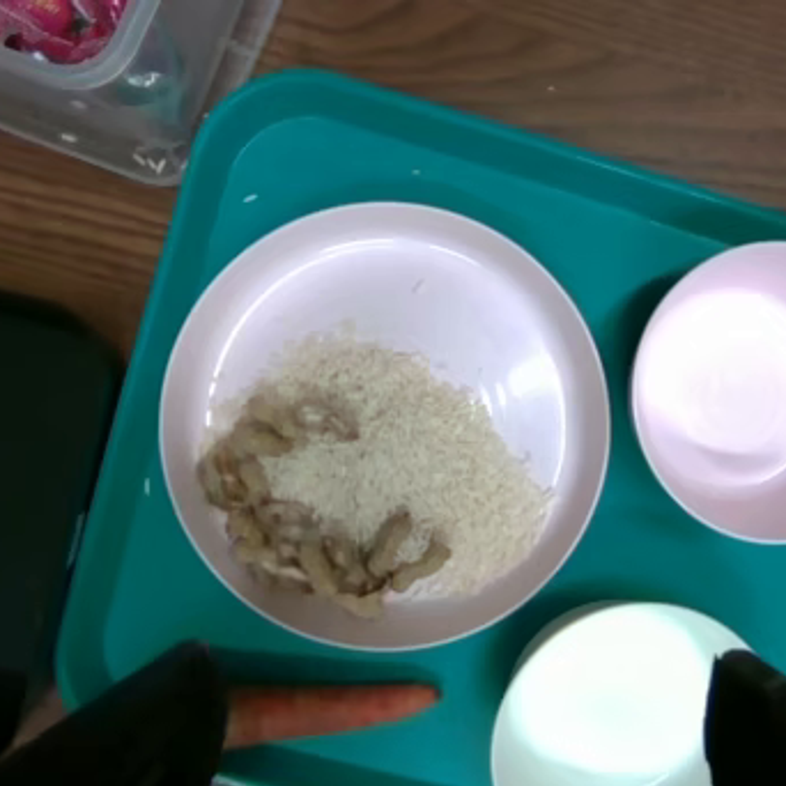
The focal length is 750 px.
Q: Would someone who claims the carrot lies left of the image centre be mistaken?
A: No
Q: Scanning the photo from its left edge to its right, does the centre come before or after the carrot?
A: After
